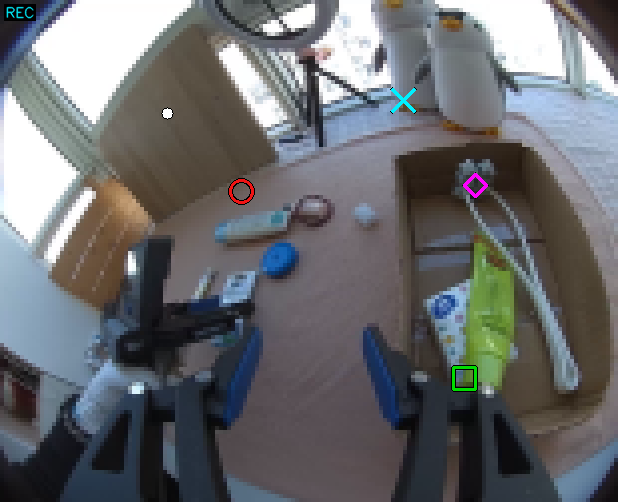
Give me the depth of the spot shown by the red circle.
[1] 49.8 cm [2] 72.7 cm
[1]
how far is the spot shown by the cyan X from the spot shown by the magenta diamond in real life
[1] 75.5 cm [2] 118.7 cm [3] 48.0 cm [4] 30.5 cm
[4]
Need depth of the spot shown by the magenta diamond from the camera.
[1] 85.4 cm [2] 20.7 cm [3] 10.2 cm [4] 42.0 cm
[2]
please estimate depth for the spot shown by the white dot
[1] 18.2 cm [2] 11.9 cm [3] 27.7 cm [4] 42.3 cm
[4]
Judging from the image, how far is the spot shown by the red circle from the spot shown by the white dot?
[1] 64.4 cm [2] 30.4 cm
[2]
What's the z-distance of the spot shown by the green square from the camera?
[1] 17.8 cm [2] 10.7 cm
[2]
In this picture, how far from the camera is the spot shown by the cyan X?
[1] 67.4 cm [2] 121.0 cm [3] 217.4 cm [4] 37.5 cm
[4]
